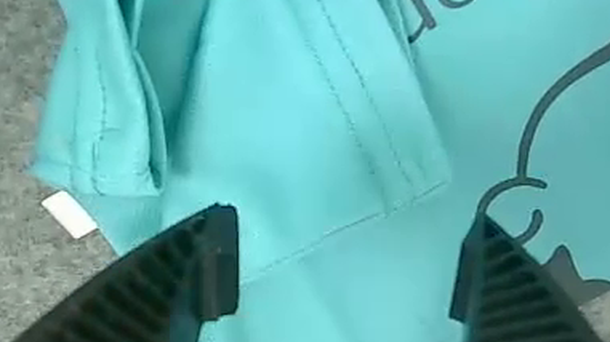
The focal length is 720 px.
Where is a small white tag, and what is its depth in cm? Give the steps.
Pixel: (71, 214)
Endpoints: (51, 195), (89, 234)
Size in the image = sqrt((89 - 51)**2 + (234 - 195)**2) = 54 px
Real size ~ 1.5 cm
Depth = focal length * real size / size in the image = 720 * 1.5 / 54 = 20.0 cm
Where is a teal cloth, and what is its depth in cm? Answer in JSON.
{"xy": [365, 21], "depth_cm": 15.9}
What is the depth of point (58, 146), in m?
0.175
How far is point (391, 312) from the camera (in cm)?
19.7
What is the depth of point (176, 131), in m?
0.179
